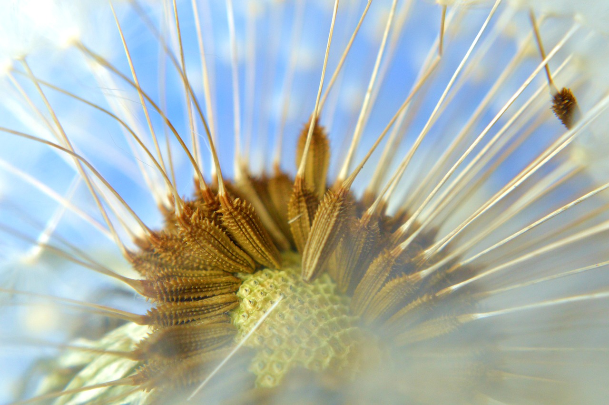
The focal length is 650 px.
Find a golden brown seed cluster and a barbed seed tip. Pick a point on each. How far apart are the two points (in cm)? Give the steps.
Golden brown seed cluster: pixel (308, 288), depth ~ 2.2 cm
Barbed seed tip: pixel (565, 107), depth ~ 2.0 cm
Offset across the image ~ 1.0 cm
Depth offset = 2.2 - 2.0 = 0.2 cm
Straight-line distance = sqrt(offset across the image**2 + depth offset**2) = sqrt(1.0**2 + 0.2**2) = 1.0 cm
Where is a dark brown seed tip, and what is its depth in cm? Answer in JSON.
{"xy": [315, 158], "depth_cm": 2.4}
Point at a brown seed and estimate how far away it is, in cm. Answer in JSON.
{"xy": [188, 288], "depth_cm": 2.1}
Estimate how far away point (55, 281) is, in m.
0.025
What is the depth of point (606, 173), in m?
0.021
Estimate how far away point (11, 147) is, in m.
0.026
